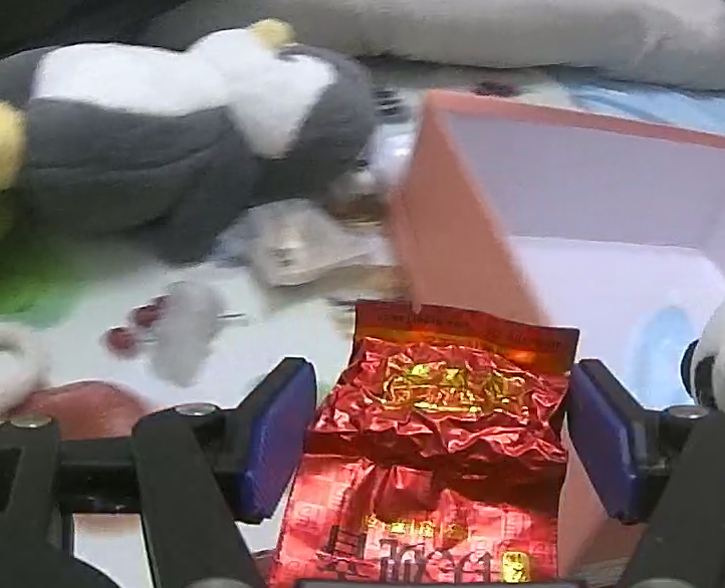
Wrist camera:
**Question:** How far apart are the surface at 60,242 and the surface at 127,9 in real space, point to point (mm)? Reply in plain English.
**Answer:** In the real scene, the surface at 60,242 and the surface at 127,9 are separated by 219 millimetres, point to point.

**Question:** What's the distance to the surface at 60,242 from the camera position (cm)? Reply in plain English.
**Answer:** The estimated depth of the surface at 60,242 from the camera is 47.5 centimetres.

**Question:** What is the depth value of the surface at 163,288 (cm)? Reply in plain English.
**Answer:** The distance between the lens and the surface at 163,288 is 47.0 centimetres.

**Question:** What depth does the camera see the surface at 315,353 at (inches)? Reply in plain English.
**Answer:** In camera coordinates, the surface at 315,353 has a depth of 18.1 inches.

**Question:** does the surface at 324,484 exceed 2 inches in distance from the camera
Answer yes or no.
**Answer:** Yes

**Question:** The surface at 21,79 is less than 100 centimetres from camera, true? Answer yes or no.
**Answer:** Yes

